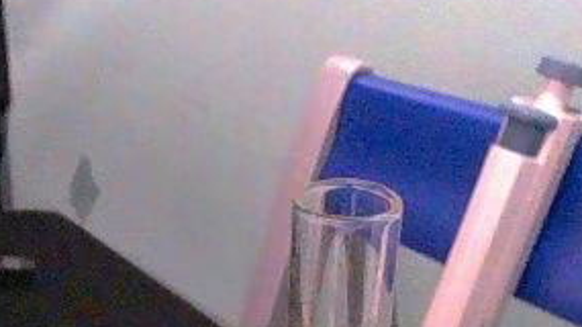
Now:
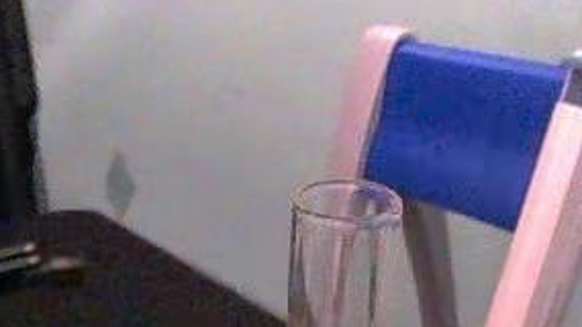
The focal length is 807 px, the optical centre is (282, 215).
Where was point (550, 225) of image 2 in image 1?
[479, 261]
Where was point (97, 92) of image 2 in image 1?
[67, 97]
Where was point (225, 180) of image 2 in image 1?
[186, 193]
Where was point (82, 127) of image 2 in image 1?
[50, 130]
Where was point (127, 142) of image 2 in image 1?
[94, 147]
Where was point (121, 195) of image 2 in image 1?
[84, 198]
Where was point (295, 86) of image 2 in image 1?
[259, 107]
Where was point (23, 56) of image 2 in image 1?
out of view
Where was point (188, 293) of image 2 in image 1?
[141, 302]
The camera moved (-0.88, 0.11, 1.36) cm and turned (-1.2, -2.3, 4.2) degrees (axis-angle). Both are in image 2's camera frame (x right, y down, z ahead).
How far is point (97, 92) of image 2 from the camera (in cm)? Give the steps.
Same point in image 1: (67, 97)
Lens distortion: small
Without the rotation = (67, 97) rotated by (1.2, 2.3, -4.2) degrees = (92, 96)
Shift in x = 92 − 97 = -5 px, too small to triangulate
Depth ≈ 87.8 cm
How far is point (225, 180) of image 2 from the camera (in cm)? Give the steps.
Same point in image 1: (186, 193)
Lens distortion: small
Without the rotation = (186, 193) rotated by (1.2, 2.3, -4.2) degrees = (217, 182)
Shift in x = 217 − 225 = -8 px, too small to triangulate
Depth ≈ 72.3 cm
